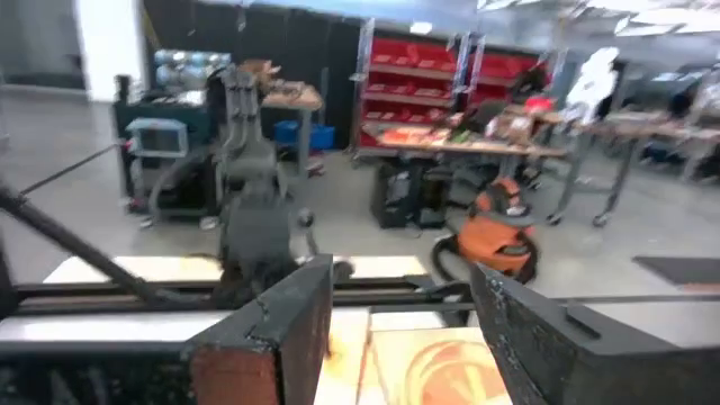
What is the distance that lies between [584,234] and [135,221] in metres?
3.633

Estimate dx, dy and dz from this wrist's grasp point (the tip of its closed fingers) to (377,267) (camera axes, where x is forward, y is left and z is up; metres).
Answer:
(0.688, -0.024, -0.120)

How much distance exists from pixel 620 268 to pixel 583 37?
3347mm

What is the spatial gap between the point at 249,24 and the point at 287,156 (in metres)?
2.030

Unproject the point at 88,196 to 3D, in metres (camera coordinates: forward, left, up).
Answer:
(2.806, 2.128, 0.058)

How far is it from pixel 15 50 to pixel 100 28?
1.044m

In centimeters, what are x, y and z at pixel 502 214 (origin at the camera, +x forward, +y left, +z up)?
(228.5, -88.4, -6.6)

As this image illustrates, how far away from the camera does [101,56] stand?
4511mm

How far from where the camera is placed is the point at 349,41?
166.91 inches

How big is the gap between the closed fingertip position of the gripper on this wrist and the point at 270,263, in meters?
0.314

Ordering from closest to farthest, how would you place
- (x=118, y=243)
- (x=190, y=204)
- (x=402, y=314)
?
1. (x=402, y=314)
2. (x=118, y=243)
3. (x=190, y=204)

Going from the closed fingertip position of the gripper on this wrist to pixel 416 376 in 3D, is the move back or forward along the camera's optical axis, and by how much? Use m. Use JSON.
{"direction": "forward", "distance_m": 0.244}

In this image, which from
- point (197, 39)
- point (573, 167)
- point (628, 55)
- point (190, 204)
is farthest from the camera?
point (628, 55)

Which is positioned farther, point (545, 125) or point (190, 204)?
point (545, 125)

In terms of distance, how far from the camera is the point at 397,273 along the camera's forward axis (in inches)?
30.67

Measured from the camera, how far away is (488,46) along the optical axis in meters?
4.253

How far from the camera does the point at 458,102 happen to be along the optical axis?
14.070 feet

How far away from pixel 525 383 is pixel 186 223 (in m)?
2.818

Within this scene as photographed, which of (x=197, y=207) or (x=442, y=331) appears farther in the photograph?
(x=197, y=207)

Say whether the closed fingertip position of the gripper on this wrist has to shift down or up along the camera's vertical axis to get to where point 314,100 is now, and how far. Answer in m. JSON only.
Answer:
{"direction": "up", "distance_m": 0.727}

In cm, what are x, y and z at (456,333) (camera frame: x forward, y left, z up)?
(41.6, -10.8, -14.9)

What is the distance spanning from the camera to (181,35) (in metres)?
4.100

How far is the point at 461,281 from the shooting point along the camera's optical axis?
2.512ft

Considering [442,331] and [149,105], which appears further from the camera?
[149,105]

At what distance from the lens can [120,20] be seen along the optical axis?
434.1 centimetres

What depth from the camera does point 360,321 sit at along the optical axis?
2.072 feet

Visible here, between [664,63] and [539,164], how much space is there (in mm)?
2515
